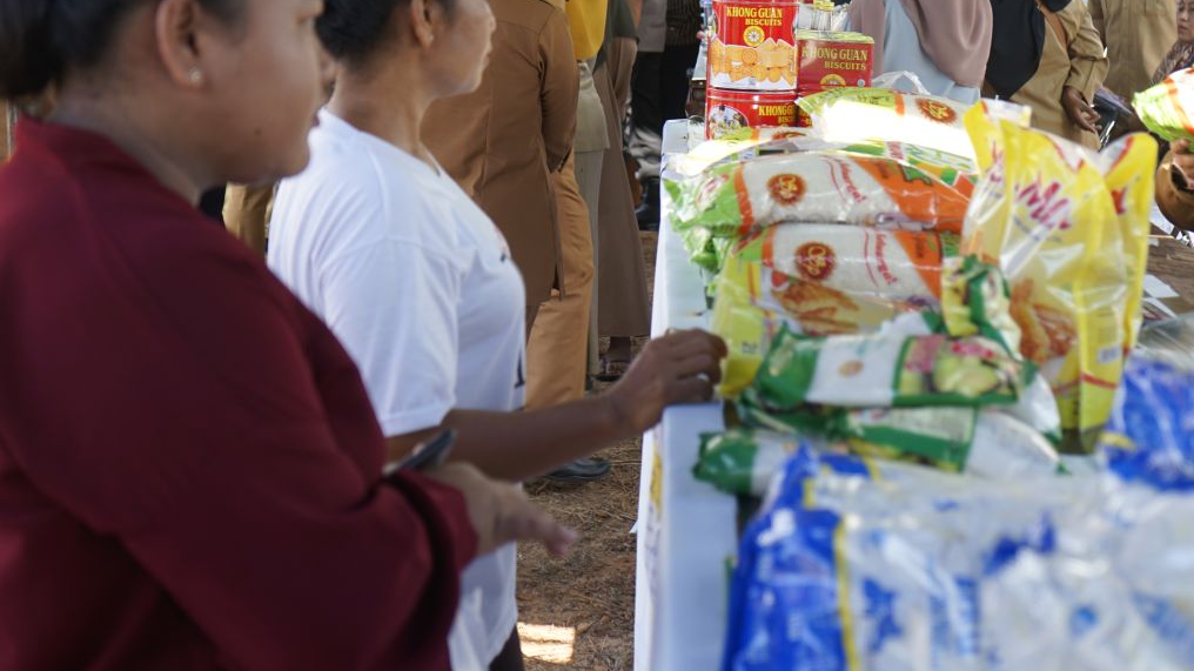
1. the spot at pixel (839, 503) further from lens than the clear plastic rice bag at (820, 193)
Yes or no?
No
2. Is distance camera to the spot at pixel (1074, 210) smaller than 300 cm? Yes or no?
Yes
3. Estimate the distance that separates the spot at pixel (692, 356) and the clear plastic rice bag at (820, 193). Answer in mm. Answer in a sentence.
The spot at pixel (692, 356) and the clear plastic rice bag at (820, 193) are 421 mm apart.
